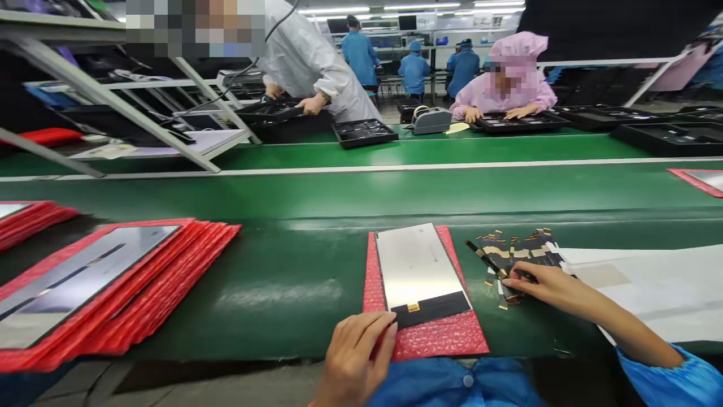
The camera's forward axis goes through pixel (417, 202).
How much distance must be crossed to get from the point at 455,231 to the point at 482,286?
6.05 inches

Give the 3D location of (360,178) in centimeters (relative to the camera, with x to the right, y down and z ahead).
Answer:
(-26.4, -14.8, 81.6)

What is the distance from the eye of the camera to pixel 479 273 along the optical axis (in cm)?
36.3

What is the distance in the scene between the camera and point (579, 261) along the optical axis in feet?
1.221

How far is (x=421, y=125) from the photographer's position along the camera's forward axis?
3.022 feet

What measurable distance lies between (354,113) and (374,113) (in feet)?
0.706

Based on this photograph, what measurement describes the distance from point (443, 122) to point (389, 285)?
0.982 metres

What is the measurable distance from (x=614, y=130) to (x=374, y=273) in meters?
1.393

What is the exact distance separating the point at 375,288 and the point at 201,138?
3.431 feet

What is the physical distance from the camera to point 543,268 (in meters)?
0.291

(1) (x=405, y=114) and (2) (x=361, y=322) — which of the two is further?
(1) (x=405, y=114)

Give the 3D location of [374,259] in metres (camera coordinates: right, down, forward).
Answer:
(-0.094, 0.164, 0.379)

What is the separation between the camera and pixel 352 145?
847 mm

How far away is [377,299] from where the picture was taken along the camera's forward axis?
322 mm

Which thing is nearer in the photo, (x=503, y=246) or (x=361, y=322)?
(x=361, y=322)

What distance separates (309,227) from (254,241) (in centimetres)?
14.0

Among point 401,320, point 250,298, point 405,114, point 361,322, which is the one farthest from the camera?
point 405,114

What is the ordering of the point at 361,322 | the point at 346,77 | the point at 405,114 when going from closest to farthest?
the point at 361,322 → the point at 346,77 → the point at 405,114

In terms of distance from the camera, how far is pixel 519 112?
93.7cm

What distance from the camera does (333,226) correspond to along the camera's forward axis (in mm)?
467

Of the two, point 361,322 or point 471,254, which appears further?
point 471,254

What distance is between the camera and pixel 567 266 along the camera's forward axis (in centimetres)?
36.4

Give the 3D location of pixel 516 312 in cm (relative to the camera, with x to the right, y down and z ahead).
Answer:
(17.1, 25.3, 30.6)
